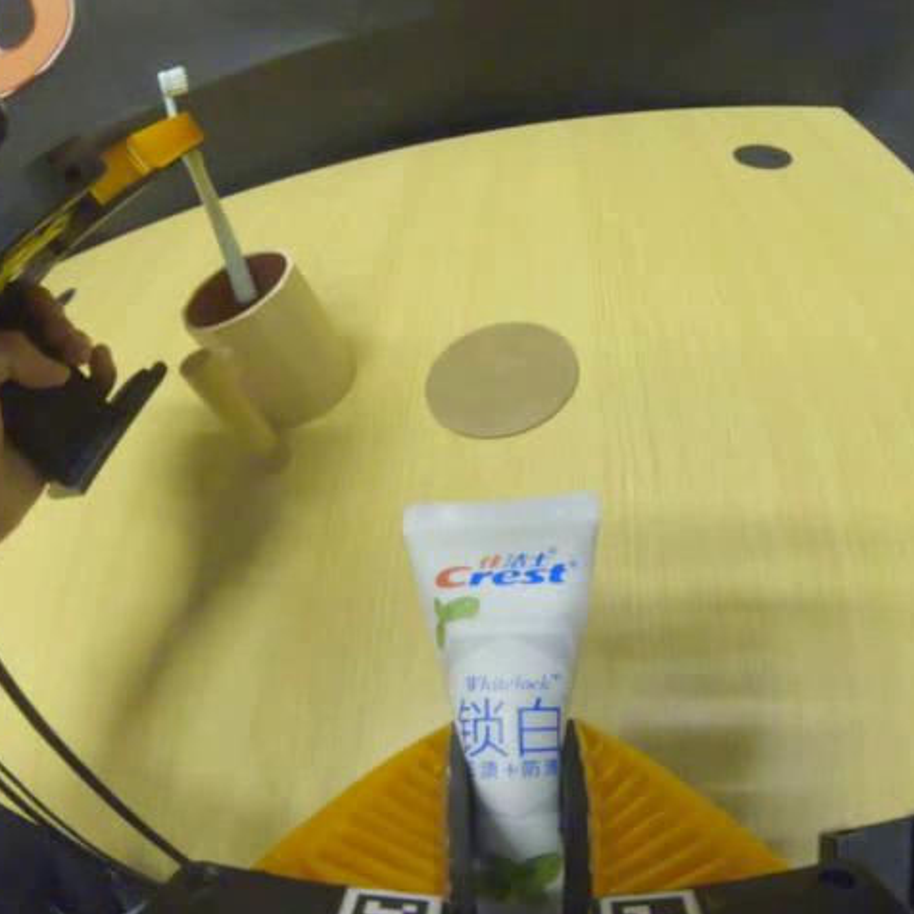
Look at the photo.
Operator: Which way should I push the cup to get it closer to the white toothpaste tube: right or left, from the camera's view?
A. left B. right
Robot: B
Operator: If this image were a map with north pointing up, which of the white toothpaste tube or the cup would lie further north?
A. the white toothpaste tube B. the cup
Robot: B
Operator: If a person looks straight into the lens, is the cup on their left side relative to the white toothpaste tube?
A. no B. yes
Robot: A
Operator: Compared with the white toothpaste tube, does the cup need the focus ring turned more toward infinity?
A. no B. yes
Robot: B
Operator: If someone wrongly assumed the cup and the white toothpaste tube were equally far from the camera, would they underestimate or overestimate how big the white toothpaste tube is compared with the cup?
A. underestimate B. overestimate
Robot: B
